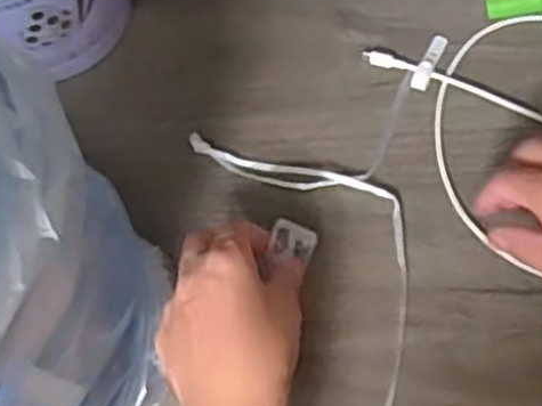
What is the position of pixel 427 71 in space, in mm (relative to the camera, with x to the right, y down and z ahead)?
(113, -95, 566)

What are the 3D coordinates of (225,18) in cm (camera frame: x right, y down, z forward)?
(-3.5, -14.3, 61.4)

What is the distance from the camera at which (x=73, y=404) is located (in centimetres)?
43.6

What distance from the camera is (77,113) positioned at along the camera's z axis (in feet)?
1.94

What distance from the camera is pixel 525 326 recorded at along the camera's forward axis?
50.0 centimetres

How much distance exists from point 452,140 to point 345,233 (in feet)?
0.33

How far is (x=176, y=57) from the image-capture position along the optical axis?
604mm

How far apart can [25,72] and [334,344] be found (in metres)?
0.26

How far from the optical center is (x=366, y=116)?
22.21 inches

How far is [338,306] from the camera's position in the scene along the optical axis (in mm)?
523

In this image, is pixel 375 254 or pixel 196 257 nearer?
pixel 196 257

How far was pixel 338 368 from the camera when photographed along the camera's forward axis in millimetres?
508

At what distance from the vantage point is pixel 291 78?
1.931 feet

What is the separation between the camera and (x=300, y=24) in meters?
0.60

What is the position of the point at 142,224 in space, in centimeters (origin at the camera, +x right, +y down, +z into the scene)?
(-8.5, 1.3, 55.2)

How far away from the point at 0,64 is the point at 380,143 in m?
0.28

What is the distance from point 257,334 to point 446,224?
0.18 metres

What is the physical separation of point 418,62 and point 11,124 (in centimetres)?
33.2

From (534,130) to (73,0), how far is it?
329mm
